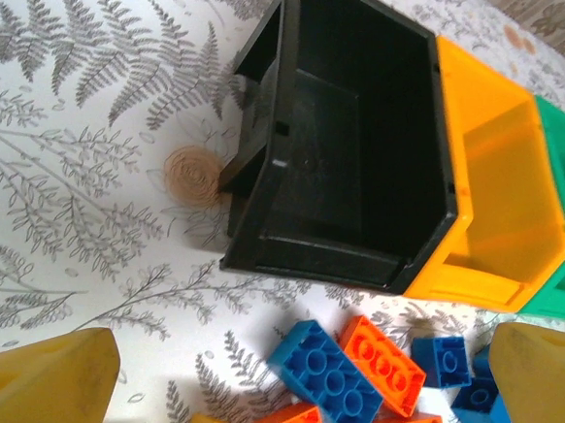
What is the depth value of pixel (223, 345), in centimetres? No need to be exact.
21cm
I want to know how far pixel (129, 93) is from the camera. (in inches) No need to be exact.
9in
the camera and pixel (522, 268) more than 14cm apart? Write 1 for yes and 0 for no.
1
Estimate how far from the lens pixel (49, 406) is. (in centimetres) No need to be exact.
7cm
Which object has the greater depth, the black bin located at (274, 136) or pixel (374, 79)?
pixel (374, 79)
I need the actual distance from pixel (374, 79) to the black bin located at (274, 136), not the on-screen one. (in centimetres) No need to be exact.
16cm
